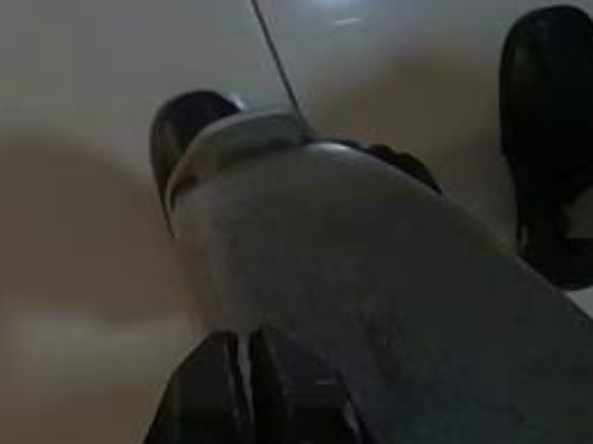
(1) From this vantage point, how far off is the spot at pixel (564,12)?
Solution: 63.2 cm
(2) From this vantage point, how far off is the spot at pixel (282,431)?
Solution: 8.5 cm
(3) From this vantage point, how far off is the spot at pixel (406,10)?
Solution: 62.3 cm
(4) From this vantage point, how far off is the spot at pixel (296,268)?
Solution: 17.6 cm
(5) From this vantage point, how far off is the spot at pixel (314,60)?
Solution: 61.9 cm
(6) From this vantage point, how far off is the spot at pixel (106,8)?
Solution: 58.1 cm
